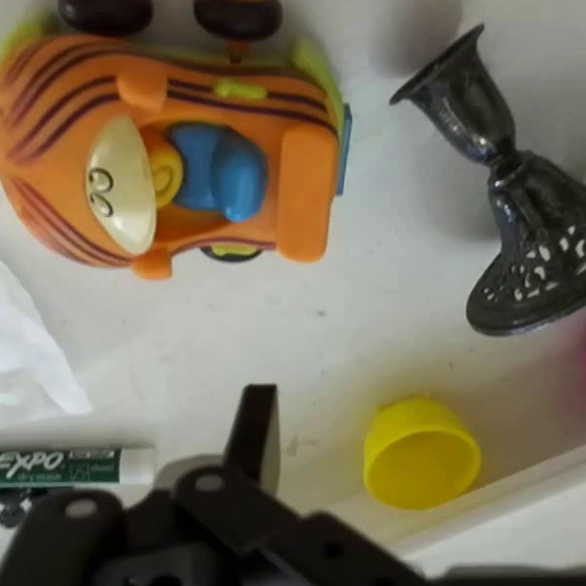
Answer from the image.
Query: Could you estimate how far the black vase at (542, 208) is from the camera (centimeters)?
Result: 25.7 centimeters
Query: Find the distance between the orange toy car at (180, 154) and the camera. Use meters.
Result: 0.239 meters
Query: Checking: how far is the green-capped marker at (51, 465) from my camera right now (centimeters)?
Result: 36.4 centimeters
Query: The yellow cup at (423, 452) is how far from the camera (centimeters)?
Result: 36.2 centimeters
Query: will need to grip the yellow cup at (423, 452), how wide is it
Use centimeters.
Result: 5.9 centimeters
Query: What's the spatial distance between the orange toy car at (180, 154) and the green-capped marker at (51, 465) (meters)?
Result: 0.203 meters
